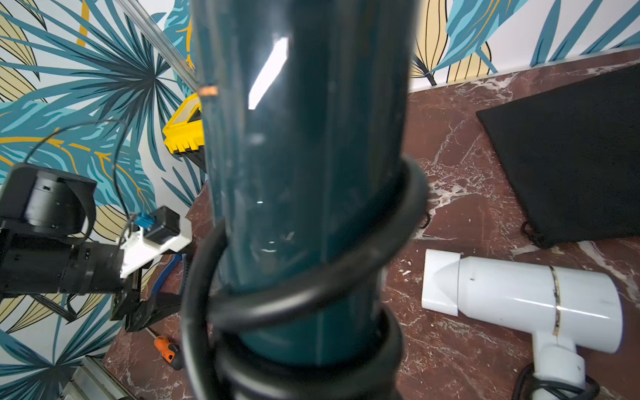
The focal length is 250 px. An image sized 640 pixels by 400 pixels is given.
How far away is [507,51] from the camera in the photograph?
505 millimetres

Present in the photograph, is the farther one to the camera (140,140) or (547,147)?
(140,140)

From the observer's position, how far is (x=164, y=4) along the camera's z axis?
0.604 metres

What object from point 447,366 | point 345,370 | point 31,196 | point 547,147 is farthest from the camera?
point 547,147

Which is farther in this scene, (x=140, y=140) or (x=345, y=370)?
(x=140, y=140)

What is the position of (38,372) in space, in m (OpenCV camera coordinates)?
(-0.603, 0.344, 0.491)

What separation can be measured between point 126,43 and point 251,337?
852 mm

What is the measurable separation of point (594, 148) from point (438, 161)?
18.5cm

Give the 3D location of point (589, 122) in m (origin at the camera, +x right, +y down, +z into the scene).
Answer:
(0.380, -0.103, 0.382)

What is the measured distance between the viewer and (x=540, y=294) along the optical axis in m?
0.259

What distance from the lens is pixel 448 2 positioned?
0.469 meters

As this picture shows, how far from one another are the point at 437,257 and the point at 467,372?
120 millimetres

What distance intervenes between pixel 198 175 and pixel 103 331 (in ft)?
1.521

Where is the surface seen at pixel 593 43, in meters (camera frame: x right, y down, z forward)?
(0.472, -0.253, 0.466)

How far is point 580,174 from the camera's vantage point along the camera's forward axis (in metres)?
0.352

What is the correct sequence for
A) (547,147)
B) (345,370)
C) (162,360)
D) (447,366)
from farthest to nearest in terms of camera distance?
(162,360)
(547,147)
(447,366)
(345,370)

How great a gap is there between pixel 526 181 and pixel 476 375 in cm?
25.0

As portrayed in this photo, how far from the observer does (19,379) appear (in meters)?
0.466

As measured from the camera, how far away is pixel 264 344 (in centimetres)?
6.2

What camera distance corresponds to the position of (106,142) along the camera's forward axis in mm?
580

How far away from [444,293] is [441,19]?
18.54 inches

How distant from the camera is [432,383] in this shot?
0.997ft
